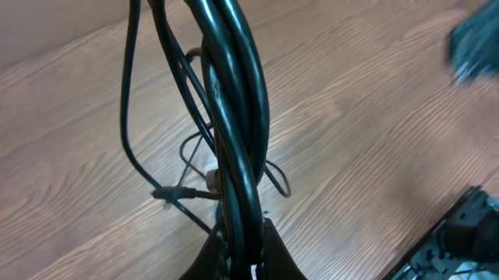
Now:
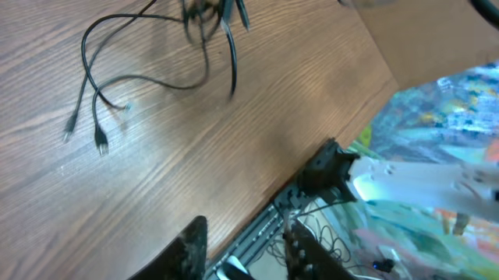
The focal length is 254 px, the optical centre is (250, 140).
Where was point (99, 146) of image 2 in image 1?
hidden
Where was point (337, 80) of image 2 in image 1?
[474, 116]
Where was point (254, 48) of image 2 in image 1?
[369, 94]
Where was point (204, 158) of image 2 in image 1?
[327, 209]
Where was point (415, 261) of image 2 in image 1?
out of view
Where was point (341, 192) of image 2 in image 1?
moved
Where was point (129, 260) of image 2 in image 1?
out of view
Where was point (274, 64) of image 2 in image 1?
[393, 108]
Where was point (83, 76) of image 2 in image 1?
hidden
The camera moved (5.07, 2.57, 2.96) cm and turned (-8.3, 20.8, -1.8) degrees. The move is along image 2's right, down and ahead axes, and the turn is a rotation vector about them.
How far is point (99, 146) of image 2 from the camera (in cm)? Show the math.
In image 1: hidden, so can't triangulate
Depth ~ 41.7 cm
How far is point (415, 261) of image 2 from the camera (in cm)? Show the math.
In image 1: out of view, so can't triangulate
Depth ~ 137.2 cm
